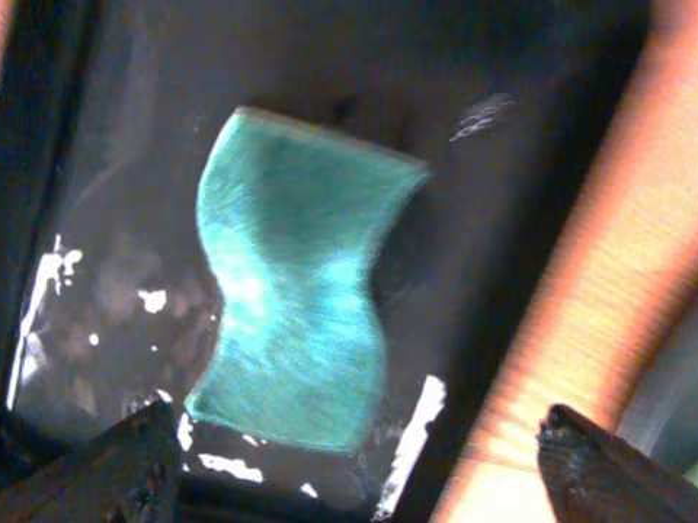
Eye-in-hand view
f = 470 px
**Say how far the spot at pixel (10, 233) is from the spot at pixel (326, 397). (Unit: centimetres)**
Straight line: 12.4 cm.

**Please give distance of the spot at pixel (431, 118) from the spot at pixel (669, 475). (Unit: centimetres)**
Straight line: 14.4 cm.

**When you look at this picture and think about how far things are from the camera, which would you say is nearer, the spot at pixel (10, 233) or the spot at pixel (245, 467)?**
The spot at pixel (10, 233) is in front.

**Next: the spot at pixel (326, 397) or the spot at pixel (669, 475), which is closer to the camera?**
I'd say the spot at pixel (669, 475).

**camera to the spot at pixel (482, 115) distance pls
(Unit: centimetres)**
The depth is 18.1 cm.

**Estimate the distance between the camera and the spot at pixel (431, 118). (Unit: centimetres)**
The spot at pixel (431, 118) sits about 18.0 cm away.

